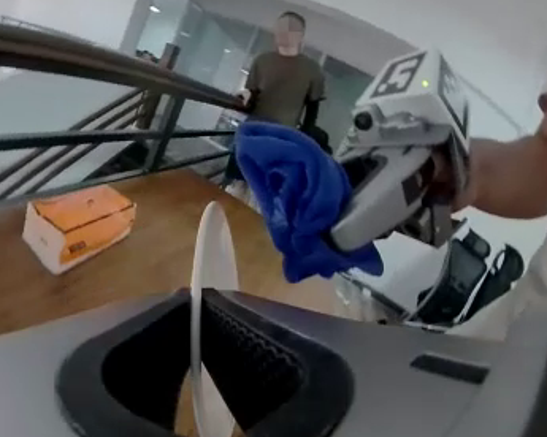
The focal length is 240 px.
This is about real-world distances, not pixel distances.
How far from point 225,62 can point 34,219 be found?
15.184 feet

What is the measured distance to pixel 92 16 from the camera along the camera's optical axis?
2077 millimetres

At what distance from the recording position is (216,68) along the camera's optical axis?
3.87 metres

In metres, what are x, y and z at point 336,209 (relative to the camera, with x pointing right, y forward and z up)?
(0.039, 0.153, 0.005)

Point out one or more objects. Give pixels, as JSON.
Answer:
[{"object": "plate", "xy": [213, 279]}]

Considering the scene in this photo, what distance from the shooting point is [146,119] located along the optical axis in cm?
247.9

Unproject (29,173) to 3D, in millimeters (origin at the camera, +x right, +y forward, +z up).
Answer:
(-2015, 1310, 305)

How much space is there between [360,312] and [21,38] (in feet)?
9.12

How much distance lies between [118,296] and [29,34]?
1.514ft

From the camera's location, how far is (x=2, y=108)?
0.86 meters

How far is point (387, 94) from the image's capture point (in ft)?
0.66

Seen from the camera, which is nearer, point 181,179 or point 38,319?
point 38,319

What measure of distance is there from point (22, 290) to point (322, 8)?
9.049 feet

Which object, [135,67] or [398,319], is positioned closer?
[135,67]

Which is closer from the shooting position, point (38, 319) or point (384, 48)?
point (38, 319)

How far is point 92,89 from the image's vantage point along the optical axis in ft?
5.12

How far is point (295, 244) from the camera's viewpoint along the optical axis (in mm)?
159

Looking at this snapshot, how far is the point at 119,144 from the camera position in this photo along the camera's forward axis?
2.25 meters
